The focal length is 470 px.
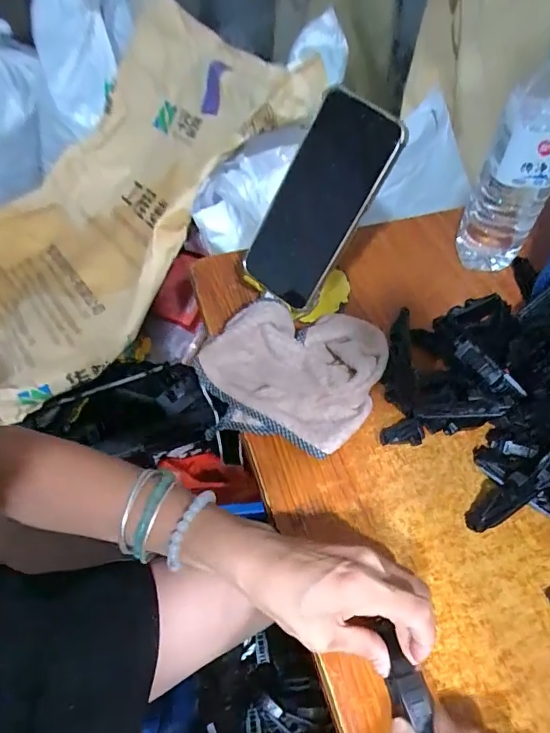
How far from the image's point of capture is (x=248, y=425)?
392 millimetres

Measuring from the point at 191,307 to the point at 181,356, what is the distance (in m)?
0.088

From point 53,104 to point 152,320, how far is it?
0.512 meters

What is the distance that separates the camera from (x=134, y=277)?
0.758 m

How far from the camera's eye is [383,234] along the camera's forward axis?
53.6cm

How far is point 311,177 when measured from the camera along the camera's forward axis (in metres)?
0.442

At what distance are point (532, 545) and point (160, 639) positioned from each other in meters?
0.361

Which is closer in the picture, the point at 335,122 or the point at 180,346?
the point at 335,122

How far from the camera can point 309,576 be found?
0.262m

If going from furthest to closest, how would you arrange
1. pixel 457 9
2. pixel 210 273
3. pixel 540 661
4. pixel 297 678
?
pixel 457 9 → pixel 297 678 → pixel 210 273 → pixel 540 661

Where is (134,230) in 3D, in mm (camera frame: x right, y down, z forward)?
(-249, -239, 881)

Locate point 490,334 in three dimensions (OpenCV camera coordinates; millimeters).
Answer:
(203, -29, 432)

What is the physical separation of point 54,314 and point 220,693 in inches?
25.50

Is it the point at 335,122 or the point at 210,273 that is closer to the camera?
the point at 335,122

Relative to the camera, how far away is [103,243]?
2.810 feet

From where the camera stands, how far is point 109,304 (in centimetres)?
78.7

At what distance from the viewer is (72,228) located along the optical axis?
3.022ft

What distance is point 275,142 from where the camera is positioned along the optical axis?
31.67 inches

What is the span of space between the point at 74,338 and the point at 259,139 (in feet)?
1.393

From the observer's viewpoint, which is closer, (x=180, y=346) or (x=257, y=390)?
(x=257, y=390)

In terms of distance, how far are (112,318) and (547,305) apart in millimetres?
607

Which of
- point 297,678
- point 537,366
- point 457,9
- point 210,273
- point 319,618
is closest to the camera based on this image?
point 319,618

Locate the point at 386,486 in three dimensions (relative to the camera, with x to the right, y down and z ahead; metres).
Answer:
(0.090, 0.097, 0.362)
